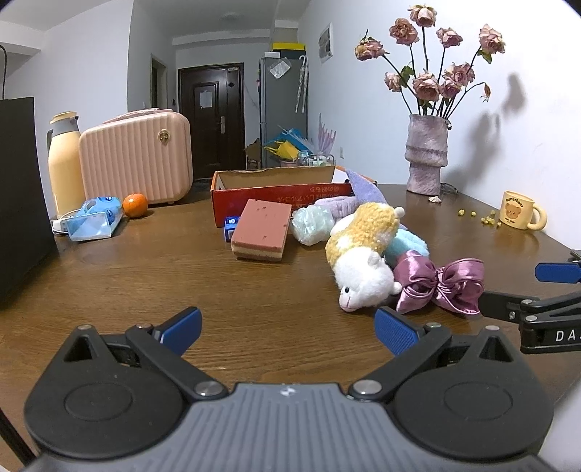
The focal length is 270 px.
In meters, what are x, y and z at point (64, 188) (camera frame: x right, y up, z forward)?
(-0.628, 0.151, 0.554)

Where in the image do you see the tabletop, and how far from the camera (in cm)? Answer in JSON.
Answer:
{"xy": [145, 276], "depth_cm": 33.5}

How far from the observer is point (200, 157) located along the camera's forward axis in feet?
15.15

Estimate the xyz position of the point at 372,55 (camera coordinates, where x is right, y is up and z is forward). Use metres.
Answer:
(0.188, 0.425, 0.489)

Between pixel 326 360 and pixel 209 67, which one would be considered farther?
pixel 209 67

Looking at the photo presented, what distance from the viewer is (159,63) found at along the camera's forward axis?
2.96 m

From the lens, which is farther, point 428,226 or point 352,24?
point 352,24

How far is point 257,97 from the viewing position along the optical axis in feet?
14.21

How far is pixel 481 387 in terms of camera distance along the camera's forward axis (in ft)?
0.16

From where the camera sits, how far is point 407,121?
1.11 meters

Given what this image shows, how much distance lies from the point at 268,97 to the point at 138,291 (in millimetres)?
3068

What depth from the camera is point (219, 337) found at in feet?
0.79

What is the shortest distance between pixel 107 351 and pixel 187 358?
162 mm

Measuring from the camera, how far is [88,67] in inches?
72.46

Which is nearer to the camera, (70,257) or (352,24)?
(70,257)

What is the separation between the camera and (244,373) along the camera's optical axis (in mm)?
201

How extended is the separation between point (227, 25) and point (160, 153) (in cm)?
423.7

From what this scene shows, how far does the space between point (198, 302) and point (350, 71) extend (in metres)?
1.95
